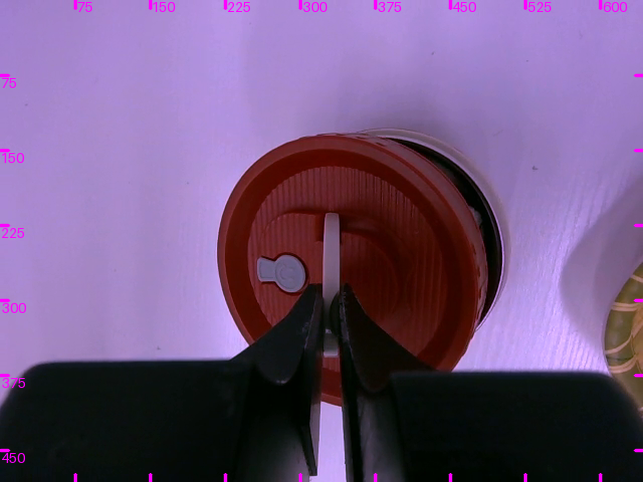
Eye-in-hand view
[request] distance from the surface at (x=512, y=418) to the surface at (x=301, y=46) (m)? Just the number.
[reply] 0.233
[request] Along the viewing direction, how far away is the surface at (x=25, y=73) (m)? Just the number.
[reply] 0.294
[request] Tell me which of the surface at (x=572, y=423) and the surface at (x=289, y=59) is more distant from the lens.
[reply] surface at (x=289, y=59)
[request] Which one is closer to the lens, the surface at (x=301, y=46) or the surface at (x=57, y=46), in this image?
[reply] surface at (x=301, y=46)
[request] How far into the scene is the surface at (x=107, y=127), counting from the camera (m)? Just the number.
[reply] 0.280
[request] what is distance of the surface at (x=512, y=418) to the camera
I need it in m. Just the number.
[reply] 0.031
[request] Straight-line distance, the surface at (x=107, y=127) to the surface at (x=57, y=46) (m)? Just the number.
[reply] 0.068
